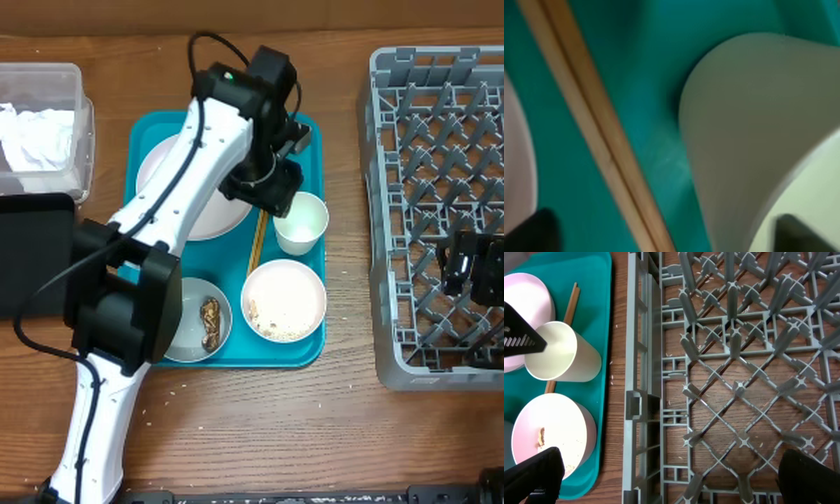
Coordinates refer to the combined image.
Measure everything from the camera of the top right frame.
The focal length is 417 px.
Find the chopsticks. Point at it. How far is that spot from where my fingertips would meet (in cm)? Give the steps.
Where the fingertips would meet: at (663, 230), depth ≈ 9.5 cm
Chopsticks: at (558, 45), depth ≈ 13.9 cm
Forward = object depth − fingertip depth = 13.9 − 9.5 = 4.4 cm
Right of the fingertips ≈ -3.6 cm
Down from the fingertips ≈ -4.6 cm
Distance = √(forward² + right² + down²) = √(4.4² + (-3.6)² + (-4.6)²) = 7.3 cm
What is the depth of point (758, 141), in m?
0.090
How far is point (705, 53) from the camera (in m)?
0.154
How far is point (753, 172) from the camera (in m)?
0.086
